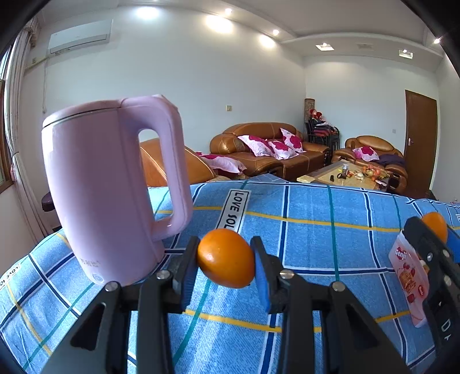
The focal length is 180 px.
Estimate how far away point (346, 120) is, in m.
3.012
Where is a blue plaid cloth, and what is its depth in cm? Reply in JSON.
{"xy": [307, 225], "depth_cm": 23.7}
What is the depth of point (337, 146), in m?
3.295
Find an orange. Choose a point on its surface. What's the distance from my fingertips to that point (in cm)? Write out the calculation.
Where the fingertips would meet: at (224, 242), depth ≈ 13.1 cm
Orange: at (226, 257), depth ≈ 9.5 cm
Ahead = object depth − fingertip depth = 9.5 − 13.1 = -3.6 cm
Right of the fingertips ≈ 0.1 cm
Down from the fingertips ≈ -0.1 cm
Distance = √(ahead² + right² + down²) = √((-3.6)² + 0.1² + (-0.1)²) = 3.6 cm
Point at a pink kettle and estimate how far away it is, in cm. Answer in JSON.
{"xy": [91, 151], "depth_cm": 12.4}
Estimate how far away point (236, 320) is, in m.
0.141
